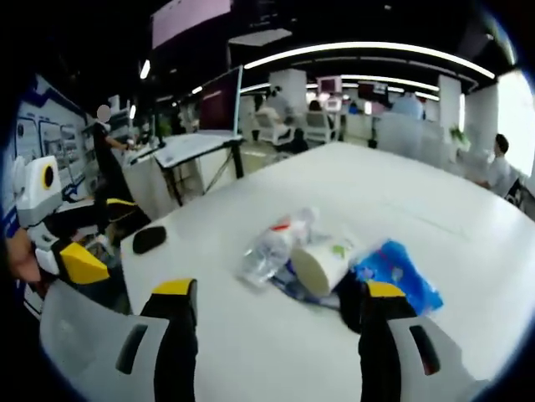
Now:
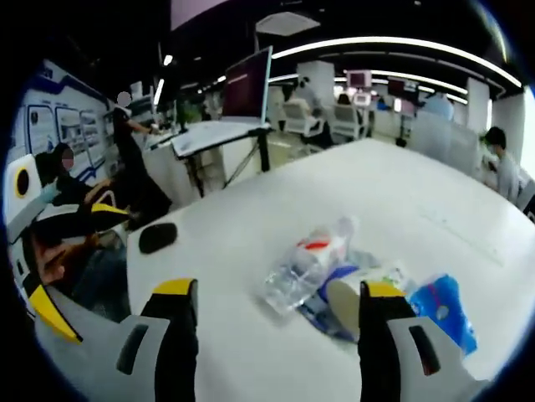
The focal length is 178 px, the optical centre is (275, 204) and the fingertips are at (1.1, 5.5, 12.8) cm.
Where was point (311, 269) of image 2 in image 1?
[276, 247]
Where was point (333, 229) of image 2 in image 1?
[295, 216]
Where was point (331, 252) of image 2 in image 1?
[293, 233]
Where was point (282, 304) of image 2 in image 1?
[257, 277]
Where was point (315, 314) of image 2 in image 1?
[285, 284]
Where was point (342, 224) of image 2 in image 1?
[304, 212]
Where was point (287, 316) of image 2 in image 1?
[262, 287]
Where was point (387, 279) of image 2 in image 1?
[337, 246]
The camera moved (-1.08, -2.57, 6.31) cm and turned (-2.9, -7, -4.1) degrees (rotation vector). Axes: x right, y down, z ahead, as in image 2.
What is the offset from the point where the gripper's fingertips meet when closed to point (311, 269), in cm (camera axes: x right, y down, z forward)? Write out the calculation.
Match in image 1: (276, 247)
Lens distortion: too large to triangulate
Estimated depth ≈ 19.1 cm
Right of the camera ≈ 4.0 cm
Down from the camera ≈ 7.5 cm
From the fingertips = (right, down, depth) − fingertips = (4.0, 7.5, 19.1) − (1.1, 5.5, 12.8) = (2.9, 2.0, 6.3) cm
Between the fingers? no
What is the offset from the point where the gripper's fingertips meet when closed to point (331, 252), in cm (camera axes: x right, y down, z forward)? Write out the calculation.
Match in image 1: (293, 233)
Lens distortion: too large to triangulate
Estimated depth ≈ 20.2 cm
Right of the camera ≈ 6.7 cm
Down from the camera ≈ 5.8 cm
From the fingertips = (right, down, depth) − fingertips = (6.7, 5.8, 20.2) − (1.1, 5.5, 12.8) = (5.6, 0.3, 7.4) cm
Between the fingers? no
